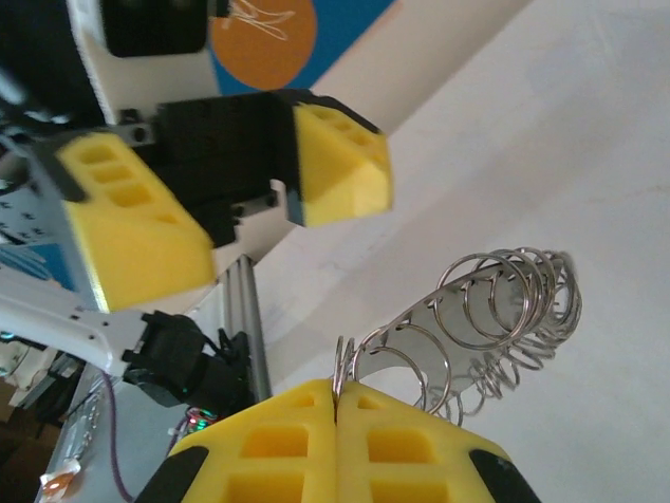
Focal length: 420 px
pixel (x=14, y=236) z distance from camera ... 266 mm
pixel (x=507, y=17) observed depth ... 693 mm
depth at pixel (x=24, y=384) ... 1154 mm
